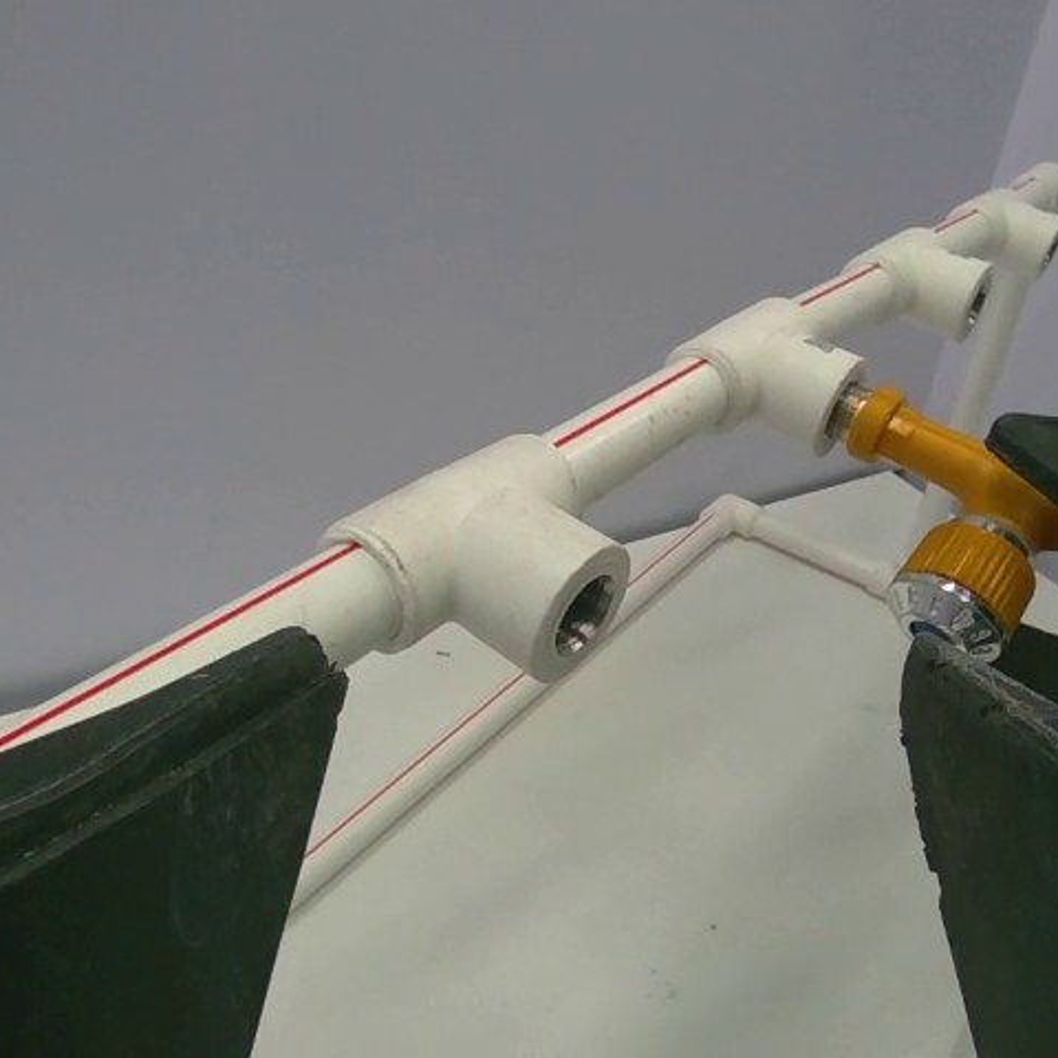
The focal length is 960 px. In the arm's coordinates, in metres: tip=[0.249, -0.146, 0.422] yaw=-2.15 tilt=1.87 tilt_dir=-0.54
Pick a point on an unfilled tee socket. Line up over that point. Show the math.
Unfilled tee socket: pixel (545, 583)
Spot straight below the gripper: below the image
Error right in the image ≈ -0.014 m
Error up in the image ≈ 0.059 m
Image right, in the arm's axes = (cos(yaw), sin(yaw)) = (cos(-2.15), sin(-2.15)) = (-0.547, -0.837)
Image up, in the arm's axes = (-sin(yaw), cos(yaw)) = (0.837, -0.547)
Move = error right × image right + error up × image up = -0.014 × (-0.547, -0.837) + 0.059 × (0.837, -0.547) = (0.057, -0.021) m
Goal = tip + move = (0.249, -0.146) + (0.057, -0.021) = (0.306, -0.167) m
Length of the move = √(0.057² + (-0.021)²) = 0.061 m
Lined up already (within 0.02 m)? 0.061 ≥ 0.02, so no
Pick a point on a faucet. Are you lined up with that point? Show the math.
Faucet: pixel (931, 452)
Spot straight below the gripper: below the image
Error right in the image ≈ 0.101 m
Error up in the image ≈ 0.163 m
Image right, in the arm's axes = (cos(yaw), sin(yaw)) = (cos(-2.15), sin(-2.15)) = (-0.547, -0.837)
Image up, in the arm's axes = (-sin(yaw), cos(yaw)) = (0.837, -0.547)
Move = error right × image right + error up × image up = 0.101 × (-0.547, -0.837) + 0.163 × (0.837, -0.547) = (0.081, -0.174) m
Goal = tip + move = (0.249, -0.146) + (0.081, -0.174) = (0.330, -0.320) m
Length of the move = √(0.081² + (-0.174)²) = 0.192 m
Lined up (within 0.02 m)? 0.192 ≥ 0.02, so no
